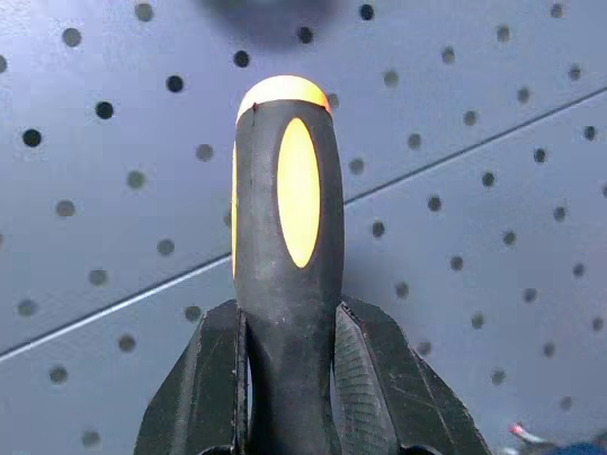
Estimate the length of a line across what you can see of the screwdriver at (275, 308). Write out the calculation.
Physical span ≈ 2.0 cm
Edges: (240, 308), (336, 308)
Apparent span = 336 - 240 = 96 px
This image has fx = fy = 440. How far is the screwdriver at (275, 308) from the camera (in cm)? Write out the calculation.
Depth = focal length · physical span / apparent span = 440 · 2.0 / 96 = 9.2 cm
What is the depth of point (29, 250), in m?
0.166
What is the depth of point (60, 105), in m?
0.164
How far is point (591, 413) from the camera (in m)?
0.211
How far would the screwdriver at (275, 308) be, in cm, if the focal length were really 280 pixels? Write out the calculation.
Depth = focal length · physical span / apparent span = 280 · 2.0 / 96 = 5.8 cm
